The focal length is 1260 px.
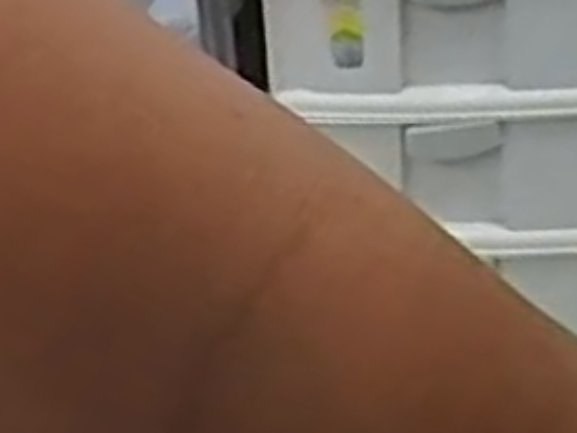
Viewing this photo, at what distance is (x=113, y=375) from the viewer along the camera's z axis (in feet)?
0.54

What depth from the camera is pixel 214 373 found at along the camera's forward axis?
16.8 centimetres

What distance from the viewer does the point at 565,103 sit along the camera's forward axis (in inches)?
55.93

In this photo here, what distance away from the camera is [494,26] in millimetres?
1371

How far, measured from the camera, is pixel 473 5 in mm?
1360

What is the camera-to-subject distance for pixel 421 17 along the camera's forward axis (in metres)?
1.39

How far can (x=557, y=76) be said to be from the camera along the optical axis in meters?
1.39
